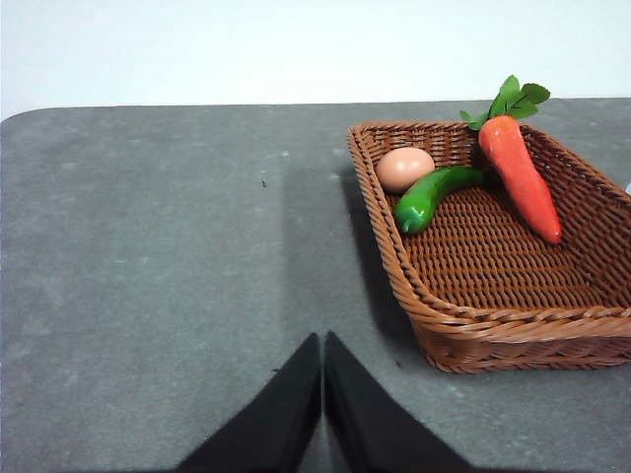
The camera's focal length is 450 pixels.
Operator: Judge whether the green pepper at <434, 195> lies more than 20 cm away from the camera.
Robot: Yes.
Operator: Depth ordering question: the basket at <493, 326> in front of the red-orange carrot at <523, 172> relative to the camera?
Robot: Yes.
Operator: The point at <359, 94> nearer to the lens than the point at <58, 325>?
Robot: No.
Operator: If you measured straight from the point at <359, 94> to the basket at <493, 326> with a ruler, what would you get? No need to be exact.
Robot: About 58 cm apart.
Operator: Which is farther away in this picture, the point at <257, 170> or the point at <221, 46>?
Robot: The point at <221, 46>, by depth.
Operator: distance from camera to the point at <103, 21>? No need to be exact.
Robot: Around 62 cm.
Operator: Which is nearest the camera out of the point at <115, 331> and the point at <144, 95>?
Robot: The closer one is the point at <115, 331>.
